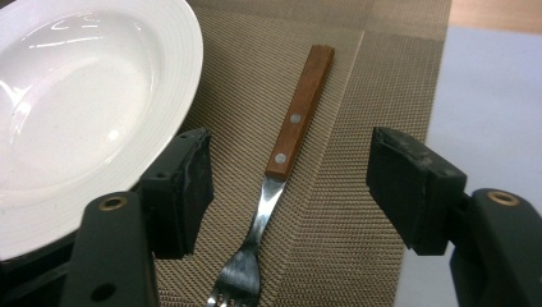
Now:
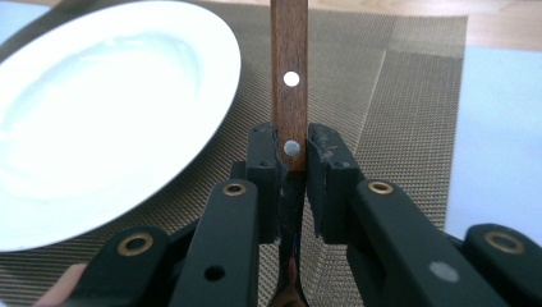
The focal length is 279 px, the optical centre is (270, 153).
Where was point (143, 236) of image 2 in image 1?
on the gripper
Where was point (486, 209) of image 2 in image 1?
hidden
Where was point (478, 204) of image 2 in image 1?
hidden
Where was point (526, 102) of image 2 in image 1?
[503, 92]
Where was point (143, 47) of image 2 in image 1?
[102, 30]
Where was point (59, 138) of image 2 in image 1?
[18, 134]
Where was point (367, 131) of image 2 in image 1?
[339, 124]
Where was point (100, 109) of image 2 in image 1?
[60, 100]
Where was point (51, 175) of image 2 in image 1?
[11, 177]
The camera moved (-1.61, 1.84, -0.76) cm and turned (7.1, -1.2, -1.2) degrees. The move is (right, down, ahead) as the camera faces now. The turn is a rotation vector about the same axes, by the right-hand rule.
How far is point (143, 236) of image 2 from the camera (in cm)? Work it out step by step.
Same point in image 1: it moves with the camera, so can't triangulate
Depth ≈ 6.2 cm
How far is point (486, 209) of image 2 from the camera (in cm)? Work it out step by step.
Same point in image 1: hidden, so can't triangulate
Depth ≈ 14.1 cm
